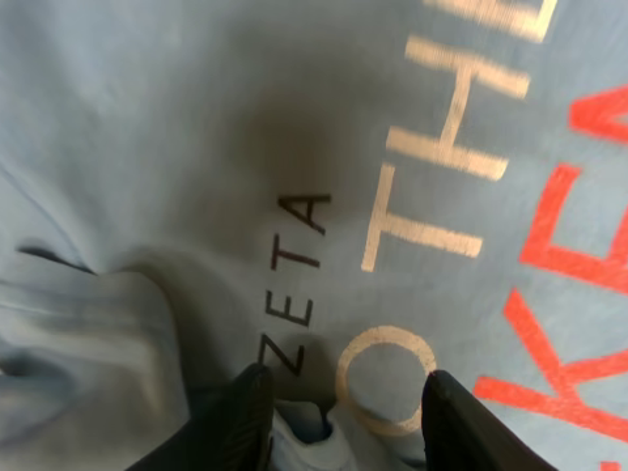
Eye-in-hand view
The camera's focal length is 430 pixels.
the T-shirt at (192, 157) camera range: 121 millimetres.
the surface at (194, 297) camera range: 132 millimetres.
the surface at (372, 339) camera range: 129 millimetres.
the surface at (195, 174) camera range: 122 millimetres.
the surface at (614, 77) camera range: 100 millimetres.
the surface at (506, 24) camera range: 101 millimetres.
